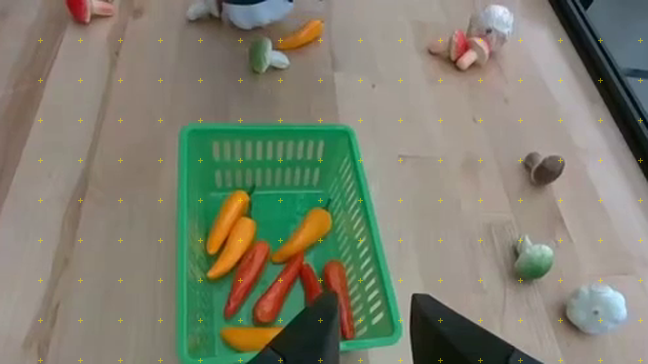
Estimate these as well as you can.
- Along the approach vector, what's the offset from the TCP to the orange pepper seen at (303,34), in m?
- 0.349 m.
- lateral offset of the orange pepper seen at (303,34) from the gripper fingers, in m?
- 0.045 m to the left.
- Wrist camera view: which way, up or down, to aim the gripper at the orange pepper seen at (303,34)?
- Up.
